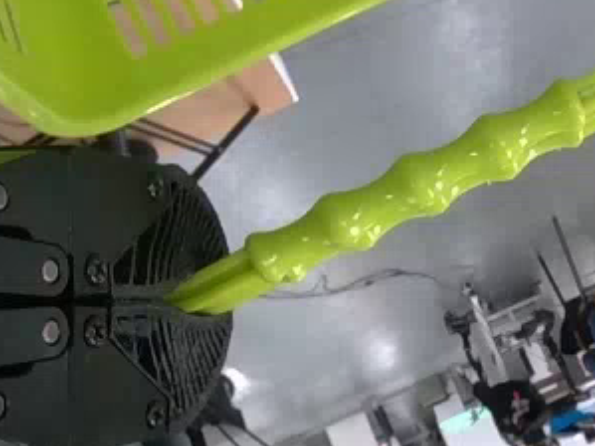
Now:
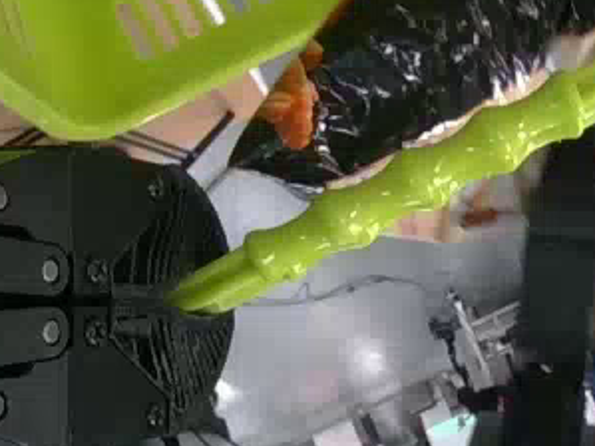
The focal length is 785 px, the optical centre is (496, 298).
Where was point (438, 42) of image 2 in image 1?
moved
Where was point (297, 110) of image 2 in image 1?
moved
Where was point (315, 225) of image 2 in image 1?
moved
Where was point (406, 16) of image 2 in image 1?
moved
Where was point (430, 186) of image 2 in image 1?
moved
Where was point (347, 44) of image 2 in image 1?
moved
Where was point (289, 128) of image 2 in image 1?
moved
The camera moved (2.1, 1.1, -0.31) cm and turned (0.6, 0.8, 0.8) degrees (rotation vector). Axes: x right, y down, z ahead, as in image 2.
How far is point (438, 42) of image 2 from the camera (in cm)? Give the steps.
Same point in image 1: it moved, so can't triangulate
Depth by eye ≈ 19.4 cm
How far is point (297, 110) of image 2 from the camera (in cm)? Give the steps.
Same point in image 1: it moved, so can't triangulate
Depth by eye ≈ 19.6 cm
